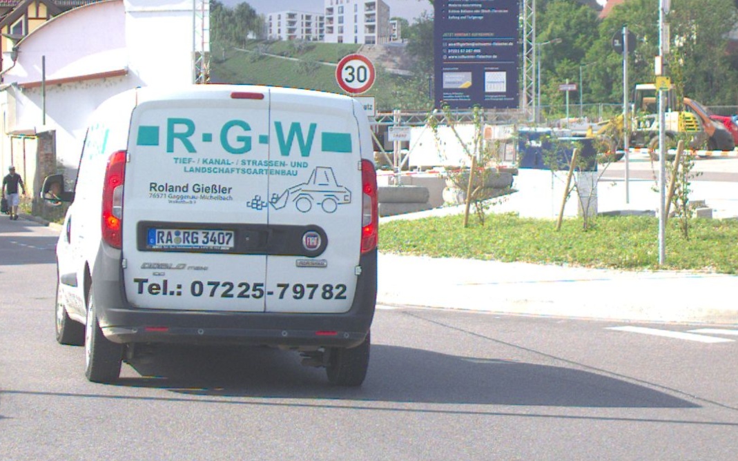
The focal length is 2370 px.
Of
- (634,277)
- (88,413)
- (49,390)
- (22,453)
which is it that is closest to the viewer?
(22,453)

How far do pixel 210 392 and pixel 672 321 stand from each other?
24.7 feet

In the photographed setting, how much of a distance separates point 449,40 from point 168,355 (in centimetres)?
3133

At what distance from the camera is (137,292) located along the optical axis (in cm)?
1371

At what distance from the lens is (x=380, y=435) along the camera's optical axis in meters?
12.5

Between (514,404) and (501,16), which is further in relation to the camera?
(501,16)

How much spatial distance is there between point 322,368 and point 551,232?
17159 mm

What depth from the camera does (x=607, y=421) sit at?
13561 millimetres

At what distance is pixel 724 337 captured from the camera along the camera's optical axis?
63.7 ft

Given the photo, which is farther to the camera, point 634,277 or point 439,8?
point 439,8

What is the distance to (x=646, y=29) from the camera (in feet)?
121

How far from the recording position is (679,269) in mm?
25182

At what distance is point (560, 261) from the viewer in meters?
26.2

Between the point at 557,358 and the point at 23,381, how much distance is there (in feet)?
15.8

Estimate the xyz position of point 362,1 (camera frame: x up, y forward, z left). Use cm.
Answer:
(434, 4491, 11)

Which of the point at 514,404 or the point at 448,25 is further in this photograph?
the point at 448,25

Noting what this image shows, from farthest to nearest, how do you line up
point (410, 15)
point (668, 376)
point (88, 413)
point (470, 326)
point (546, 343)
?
point (410, 15)
point (470, 326)
point (546, 343)
point (668, 376)
point (88, 413)

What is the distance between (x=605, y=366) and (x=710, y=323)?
3664 mm

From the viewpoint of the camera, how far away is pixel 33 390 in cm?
1409

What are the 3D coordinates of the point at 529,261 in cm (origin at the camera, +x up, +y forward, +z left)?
(-34, 2630, -178)

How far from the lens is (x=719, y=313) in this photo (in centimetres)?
2065

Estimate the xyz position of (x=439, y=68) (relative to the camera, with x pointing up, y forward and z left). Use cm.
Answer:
(307, 4520, -134)

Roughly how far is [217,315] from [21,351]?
339cm
